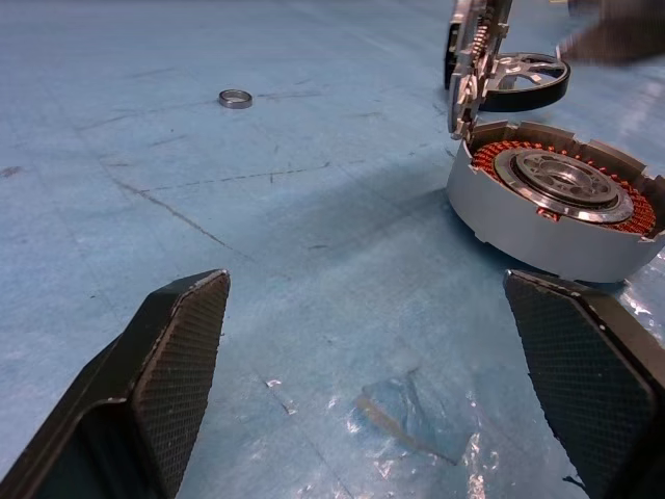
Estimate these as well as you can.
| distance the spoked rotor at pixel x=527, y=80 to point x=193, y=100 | 241 mm. |
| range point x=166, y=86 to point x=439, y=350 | 233 mm. |
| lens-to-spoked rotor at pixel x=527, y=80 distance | 303 mm. |
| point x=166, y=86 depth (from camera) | 258 mm. |
